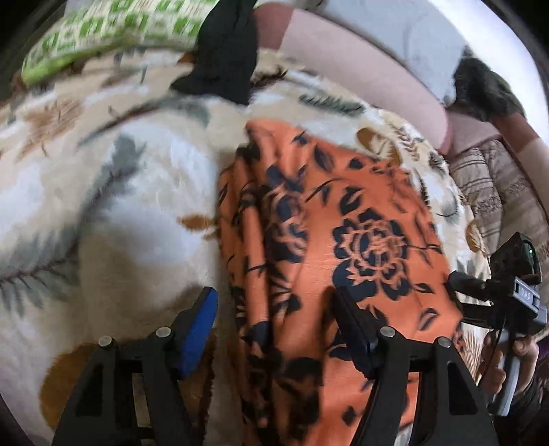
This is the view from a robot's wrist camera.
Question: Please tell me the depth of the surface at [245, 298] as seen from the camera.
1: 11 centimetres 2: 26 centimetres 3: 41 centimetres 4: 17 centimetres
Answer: 1

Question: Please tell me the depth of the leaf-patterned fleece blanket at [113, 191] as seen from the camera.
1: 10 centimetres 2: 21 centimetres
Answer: 1

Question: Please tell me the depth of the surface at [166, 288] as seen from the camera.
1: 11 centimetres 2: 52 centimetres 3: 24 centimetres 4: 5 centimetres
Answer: 1

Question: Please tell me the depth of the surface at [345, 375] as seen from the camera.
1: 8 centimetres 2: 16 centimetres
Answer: 1

